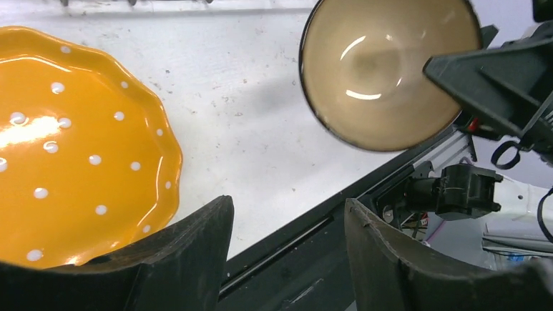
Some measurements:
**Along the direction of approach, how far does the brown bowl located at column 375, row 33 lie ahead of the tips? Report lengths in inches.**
5.9

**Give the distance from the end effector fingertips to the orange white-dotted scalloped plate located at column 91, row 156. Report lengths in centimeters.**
18.9

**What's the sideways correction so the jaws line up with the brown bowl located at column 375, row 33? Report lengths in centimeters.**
right by 6.2

